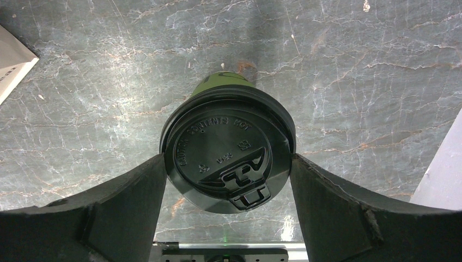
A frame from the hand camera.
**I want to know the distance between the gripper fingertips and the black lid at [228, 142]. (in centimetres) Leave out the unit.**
1.5

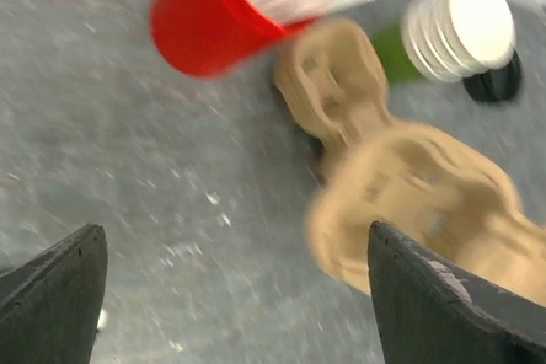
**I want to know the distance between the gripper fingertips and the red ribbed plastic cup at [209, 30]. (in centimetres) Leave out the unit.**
32.5

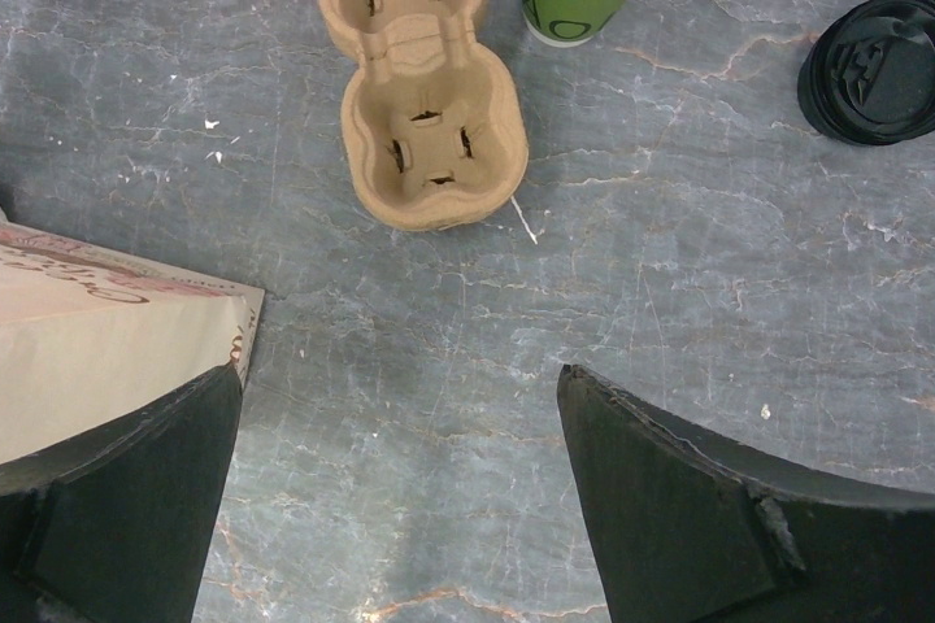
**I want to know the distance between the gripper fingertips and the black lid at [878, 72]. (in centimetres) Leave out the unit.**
41.7

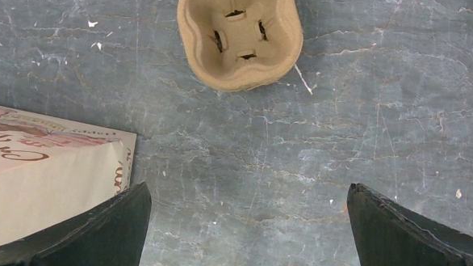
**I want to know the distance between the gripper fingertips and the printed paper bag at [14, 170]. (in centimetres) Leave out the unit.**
12.7

